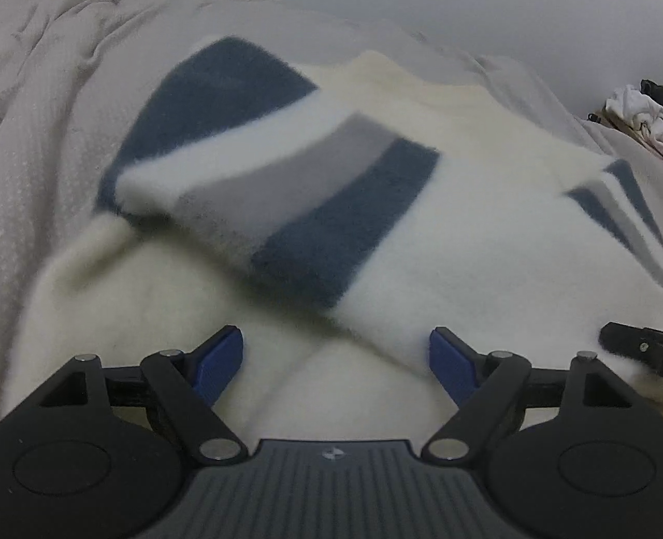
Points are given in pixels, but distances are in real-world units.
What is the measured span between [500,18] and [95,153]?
99.0 centimetres

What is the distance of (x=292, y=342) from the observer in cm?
15.3

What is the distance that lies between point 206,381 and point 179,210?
7.8 cm

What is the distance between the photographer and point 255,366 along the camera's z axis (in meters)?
0.144

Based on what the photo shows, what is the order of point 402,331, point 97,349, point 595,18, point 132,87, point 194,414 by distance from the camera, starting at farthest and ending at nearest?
point 595,18
point 132,87
point 402,331
point 97,349
point 194,414

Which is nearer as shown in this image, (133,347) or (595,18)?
(133,347)

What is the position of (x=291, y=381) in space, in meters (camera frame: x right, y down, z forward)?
(-0.015, 0.042, 0.140)

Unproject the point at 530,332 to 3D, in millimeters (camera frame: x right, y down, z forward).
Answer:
(92, 30, 162)

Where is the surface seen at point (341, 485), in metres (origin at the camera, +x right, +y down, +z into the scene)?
(0.001, 0.034, 0.054)

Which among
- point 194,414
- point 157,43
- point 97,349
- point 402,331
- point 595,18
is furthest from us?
point 595,18

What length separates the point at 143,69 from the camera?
0.271 meters

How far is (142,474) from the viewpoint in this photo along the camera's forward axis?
52mm

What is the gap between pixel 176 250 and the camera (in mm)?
162

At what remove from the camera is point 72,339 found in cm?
11.7

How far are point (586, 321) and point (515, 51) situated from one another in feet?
3.120

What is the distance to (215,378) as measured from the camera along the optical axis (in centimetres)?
11.7

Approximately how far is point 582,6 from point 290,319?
3.567ft

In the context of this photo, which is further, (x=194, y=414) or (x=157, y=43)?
(x=157, y=43)

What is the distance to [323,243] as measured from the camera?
16.3cm

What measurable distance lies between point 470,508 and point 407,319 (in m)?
0.108

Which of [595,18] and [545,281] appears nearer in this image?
[545,281]

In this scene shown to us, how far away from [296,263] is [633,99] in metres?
1.027

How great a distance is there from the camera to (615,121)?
75.4cm
